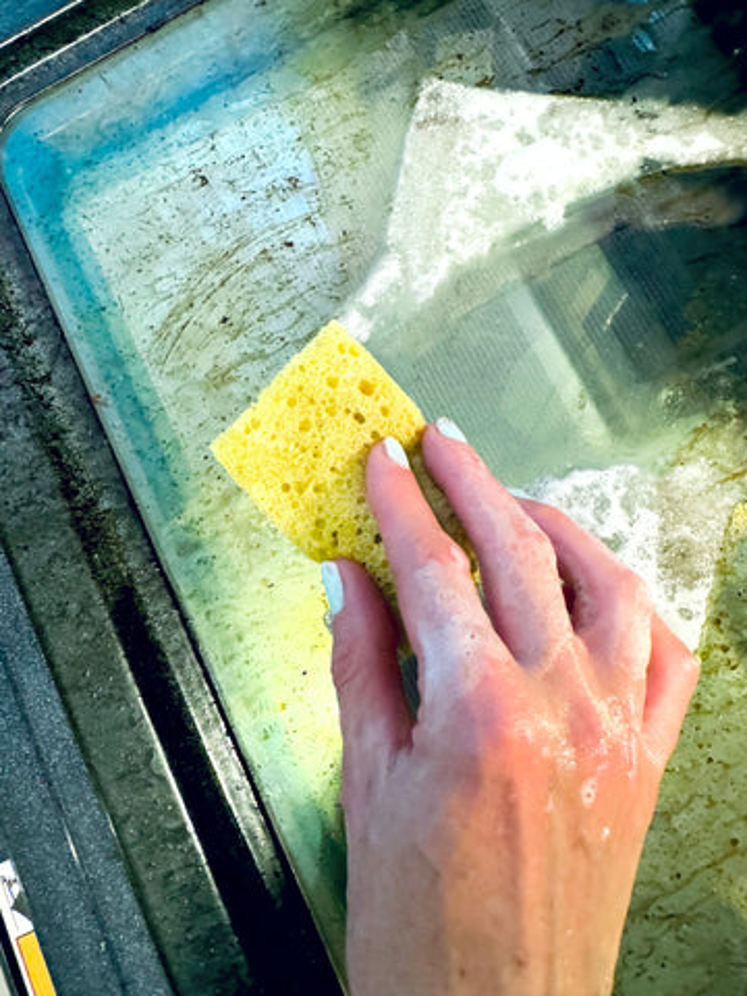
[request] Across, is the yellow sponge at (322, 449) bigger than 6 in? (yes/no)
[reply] No
